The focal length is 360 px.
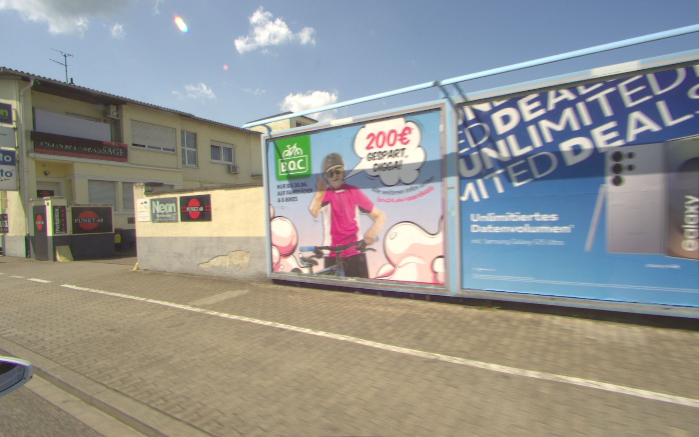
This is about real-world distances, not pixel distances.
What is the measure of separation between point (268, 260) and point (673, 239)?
6.28m

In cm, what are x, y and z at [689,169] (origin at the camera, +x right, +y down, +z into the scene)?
(374, -59, 393)

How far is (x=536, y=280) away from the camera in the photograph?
15.8 feet

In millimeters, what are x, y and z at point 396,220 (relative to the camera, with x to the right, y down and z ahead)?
(756, -81, 5818)

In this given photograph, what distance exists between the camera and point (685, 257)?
401 cm

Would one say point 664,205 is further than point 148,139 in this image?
No

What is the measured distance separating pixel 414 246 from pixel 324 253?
1.78 m

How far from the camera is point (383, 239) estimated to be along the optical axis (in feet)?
19.6

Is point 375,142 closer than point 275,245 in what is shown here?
Yes

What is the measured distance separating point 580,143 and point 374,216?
3.05 m

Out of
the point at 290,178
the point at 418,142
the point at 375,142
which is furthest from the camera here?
the point at 290,178

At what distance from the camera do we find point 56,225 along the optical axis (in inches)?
519

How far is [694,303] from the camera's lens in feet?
13.1

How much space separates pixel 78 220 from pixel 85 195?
3.26 metres

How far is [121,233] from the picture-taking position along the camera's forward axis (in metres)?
17.2

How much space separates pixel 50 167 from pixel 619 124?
20.6 metres

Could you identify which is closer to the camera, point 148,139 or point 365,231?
point 365,231

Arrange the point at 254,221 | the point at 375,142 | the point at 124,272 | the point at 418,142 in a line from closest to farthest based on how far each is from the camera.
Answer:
the point at 418,142 → the point at 375,142 → the point at 254,221 → the point at 124,272

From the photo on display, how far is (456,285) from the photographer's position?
5.30 m

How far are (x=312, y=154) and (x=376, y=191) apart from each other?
1502 millimetres

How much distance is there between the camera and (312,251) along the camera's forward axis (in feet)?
22.1

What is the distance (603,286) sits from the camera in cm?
442

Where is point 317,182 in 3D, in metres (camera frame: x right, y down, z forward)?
(-0.60, -0.76, 6.61)
